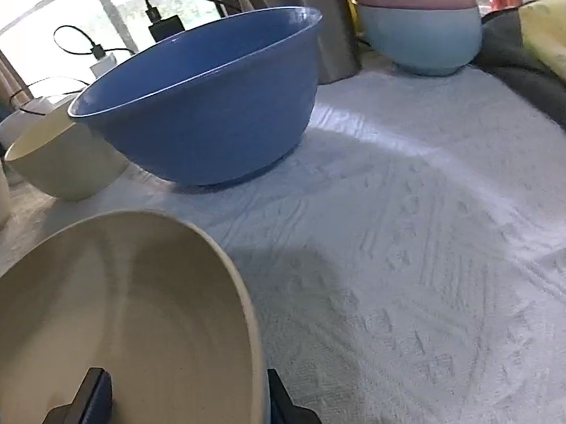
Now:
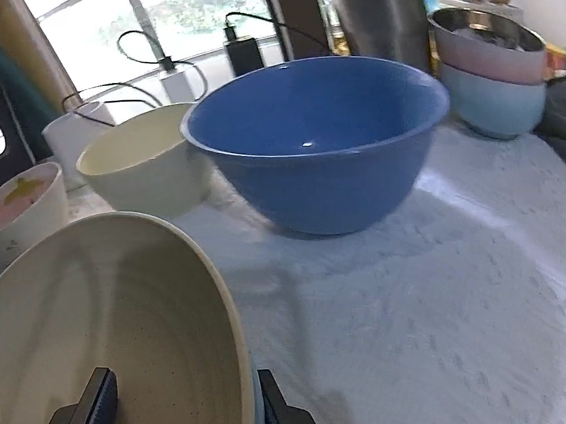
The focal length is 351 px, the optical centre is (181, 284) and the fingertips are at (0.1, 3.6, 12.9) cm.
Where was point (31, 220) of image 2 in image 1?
out of view
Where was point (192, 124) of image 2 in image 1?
[88, 98]
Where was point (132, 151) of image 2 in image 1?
[47, 134]
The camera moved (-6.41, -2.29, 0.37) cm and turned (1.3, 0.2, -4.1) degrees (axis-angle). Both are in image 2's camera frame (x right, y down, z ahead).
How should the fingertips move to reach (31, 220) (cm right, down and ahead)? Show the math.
Match in image 1: out of view, so can't triangulate
Estimated depth ≈ 27.8 cm
Right of the camera ≈ -12.8 cm
Down from the camera ≈ -5.5 cm
Offset = (right, down, depth) - fingertips = (-12.8, -5.5, 27.8) - (0.1, 3.6, 12.9) = (-12.9, -9.1, 14.9) cm
Between the fingers? no
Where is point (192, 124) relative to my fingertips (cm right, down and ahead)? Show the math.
Match in image 1: (88, 98)
Lens distortion: too large to triangulate
Estimated depth ≈ 20.4 cm
Right of the camera ≈ 0.7 cm
Down from the camera ≈ -10.0 cm
Offset = (right, down, depth) - fingertips = (0.7, -10.0, 20.4) - (0.1, 3.6, 12.9) = (0.6, -13.6, 7.5) cm
Between the fingers? no
